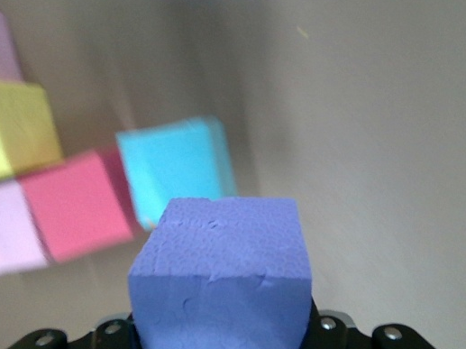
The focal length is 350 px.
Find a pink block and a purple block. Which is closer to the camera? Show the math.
Pink block: pixel (2, 245), depth ≈ 23.5 cm
Purple block: pixel (220, 277), depth ≈ 10.2 cm
Compare the depths: 10.2 < 23.5
Closer to the camera: purple block
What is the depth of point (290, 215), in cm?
13.9
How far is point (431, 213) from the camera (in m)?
0.269
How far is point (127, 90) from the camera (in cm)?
27.6
